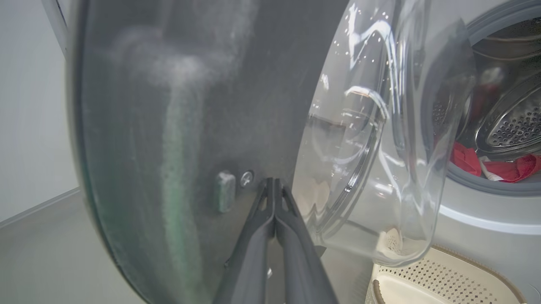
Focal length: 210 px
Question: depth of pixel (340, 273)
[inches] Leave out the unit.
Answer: 20.8

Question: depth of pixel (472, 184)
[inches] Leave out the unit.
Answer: 15.1

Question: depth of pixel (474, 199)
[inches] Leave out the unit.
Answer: 15.0

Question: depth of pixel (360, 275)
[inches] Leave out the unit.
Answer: 20.7

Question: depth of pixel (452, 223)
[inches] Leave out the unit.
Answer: 15.8

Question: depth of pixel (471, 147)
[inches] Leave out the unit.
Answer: 15.5

